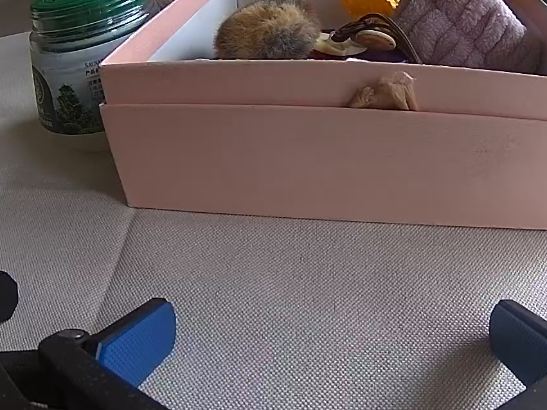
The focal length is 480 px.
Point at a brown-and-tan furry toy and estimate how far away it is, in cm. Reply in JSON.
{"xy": [269, 27], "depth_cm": 17.3}
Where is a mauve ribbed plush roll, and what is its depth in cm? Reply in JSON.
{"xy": [467, 21], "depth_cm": 22.0}
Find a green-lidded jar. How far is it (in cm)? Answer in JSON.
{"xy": [88, 2], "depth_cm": 19.3}
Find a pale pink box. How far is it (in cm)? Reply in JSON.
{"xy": [358, 156], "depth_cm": 17.3}
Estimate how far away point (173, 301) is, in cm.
16.2
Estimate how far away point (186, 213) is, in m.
0.198
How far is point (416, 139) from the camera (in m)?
0.167
